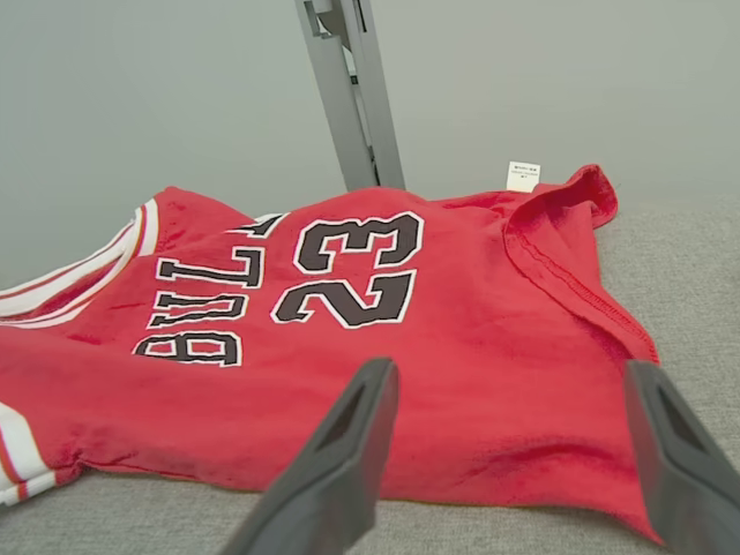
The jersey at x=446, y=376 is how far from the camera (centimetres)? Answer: 24.5 cm
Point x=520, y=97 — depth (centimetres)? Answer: 65.9 cm
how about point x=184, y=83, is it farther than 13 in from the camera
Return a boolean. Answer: true
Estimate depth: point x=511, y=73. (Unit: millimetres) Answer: 649 mm
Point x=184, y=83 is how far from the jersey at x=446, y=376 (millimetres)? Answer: 612 mm
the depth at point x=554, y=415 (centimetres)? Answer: 20.1 cm
